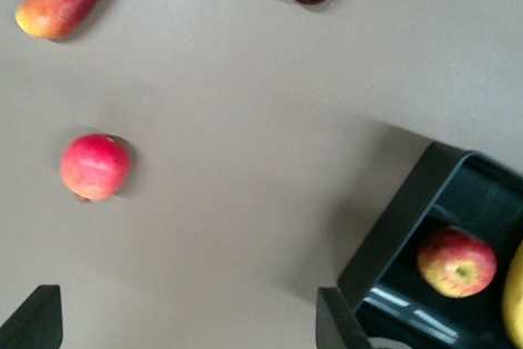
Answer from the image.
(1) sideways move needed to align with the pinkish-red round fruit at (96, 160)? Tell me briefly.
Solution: Just about 0.128 m to the left.
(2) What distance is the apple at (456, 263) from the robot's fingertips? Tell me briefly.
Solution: approx 0.415 m
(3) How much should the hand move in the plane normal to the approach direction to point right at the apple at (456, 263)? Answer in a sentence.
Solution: Go 0.273 m to the right and 0.093 m down.
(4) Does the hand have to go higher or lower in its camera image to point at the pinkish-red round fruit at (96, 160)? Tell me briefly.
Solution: Up, in the camera frame.
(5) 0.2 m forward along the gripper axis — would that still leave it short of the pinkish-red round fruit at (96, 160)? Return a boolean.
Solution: true
